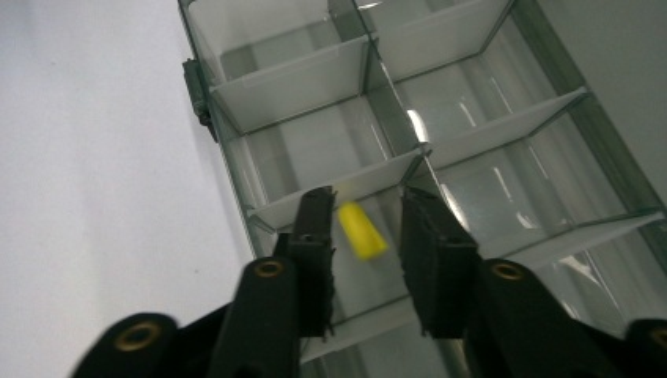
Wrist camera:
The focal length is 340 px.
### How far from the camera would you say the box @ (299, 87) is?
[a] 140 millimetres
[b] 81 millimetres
[a]

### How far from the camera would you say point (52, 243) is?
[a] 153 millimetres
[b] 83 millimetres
[a]

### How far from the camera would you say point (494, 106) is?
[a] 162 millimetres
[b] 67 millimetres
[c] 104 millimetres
[a]

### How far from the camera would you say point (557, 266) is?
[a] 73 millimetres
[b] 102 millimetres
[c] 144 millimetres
[c]

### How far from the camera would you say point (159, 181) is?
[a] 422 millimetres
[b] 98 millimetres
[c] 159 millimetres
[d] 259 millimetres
[c]

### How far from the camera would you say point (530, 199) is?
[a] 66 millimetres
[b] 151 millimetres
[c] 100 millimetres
[b]

